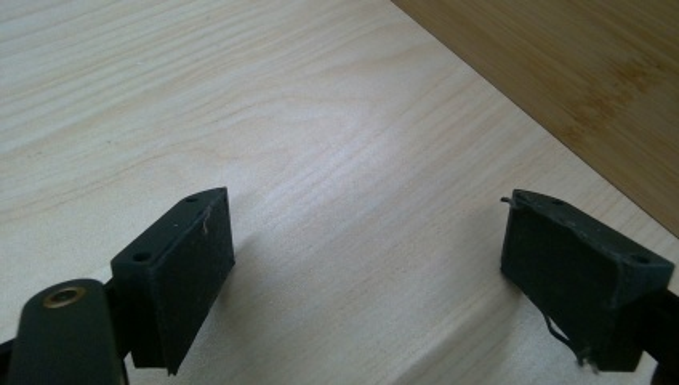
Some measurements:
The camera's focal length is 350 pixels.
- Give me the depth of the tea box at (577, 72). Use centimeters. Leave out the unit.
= 10.4
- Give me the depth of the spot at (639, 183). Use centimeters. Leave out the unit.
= 10.5
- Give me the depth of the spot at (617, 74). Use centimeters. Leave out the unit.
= 9.5
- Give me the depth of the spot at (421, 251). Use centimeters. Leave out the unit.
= 10.3
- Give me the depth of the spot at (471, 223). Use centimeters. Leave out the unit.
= 10.7
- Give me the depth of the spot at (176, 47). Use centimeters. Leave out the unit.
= 14.5
